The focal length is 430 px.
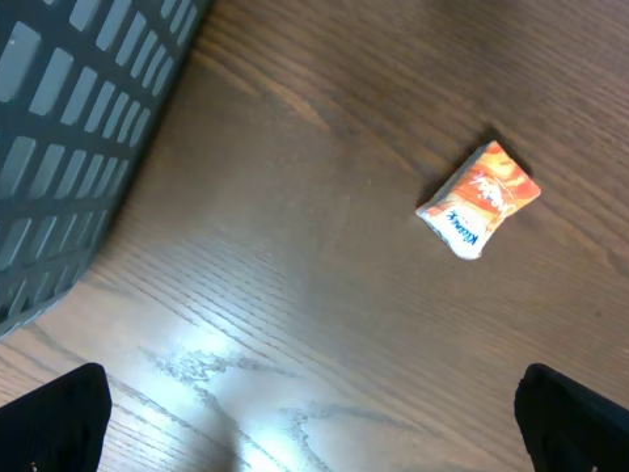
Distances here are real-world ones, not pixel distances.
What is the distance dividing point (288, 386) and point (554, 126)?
0.293m

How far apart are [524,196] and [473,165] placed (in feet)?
0.140

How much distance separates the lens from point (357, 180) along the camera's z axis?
1.091 feet

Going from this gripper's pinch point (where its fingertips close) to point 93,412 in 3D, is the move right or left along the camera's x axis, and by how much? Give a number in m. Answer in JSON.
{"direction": "left", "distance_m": 0.045}

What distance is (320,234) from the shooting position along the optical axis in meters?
0.335

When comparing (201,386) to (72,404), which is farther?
(201,386)

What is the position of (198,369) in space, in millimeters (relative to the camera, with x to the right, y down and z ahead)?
(-93, 107, 340)

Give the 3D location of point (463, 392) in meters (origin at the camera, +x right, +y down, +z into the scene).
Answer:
(0.120, 0.126, 0.343)

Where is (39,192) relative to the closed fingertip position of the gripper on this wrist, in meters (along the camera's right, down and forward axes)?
(-0.121, -0.054, 0.093)

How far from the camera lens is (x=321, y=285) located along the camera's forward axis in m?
0.337

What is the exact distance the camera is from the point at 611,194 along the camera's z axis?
335mm

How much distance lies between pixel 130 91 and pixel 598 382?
402mm

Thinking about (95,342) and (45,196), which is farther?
(95,342)

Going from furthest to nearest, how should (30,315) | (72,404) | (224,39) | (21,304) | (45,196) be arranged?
(224,39)
(30,315)
(21,304)
(45,196)
(72,404)

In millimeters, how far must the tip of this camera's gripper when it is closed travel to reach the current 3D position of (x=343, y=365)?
256

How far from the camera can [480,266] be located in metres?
0.337

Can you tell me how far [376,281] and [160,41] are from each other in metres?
0.223

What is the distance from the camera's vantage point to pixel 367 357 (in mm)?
340

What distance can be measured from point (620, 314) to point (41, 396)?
0.398 metres

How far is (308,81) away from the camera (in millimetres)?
328

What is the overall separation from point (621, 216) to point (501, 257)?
101mm

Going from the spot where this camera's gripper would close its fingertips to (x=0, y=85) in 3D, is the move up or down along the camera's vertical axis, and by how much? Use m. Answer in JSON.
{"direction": "up", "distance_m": 0.083}

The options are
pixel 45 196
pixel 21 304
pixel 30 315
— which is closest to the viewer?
pixel 45 196

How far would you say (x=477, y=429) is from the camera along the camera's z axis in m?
0.345

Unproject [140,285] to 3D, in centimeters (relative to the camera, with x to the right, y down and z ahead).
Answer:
(-13.8, 3.9, 33.5)

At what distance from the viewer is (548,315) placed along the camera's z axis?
340mm

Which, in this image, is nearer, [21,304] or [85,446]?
[85,446]
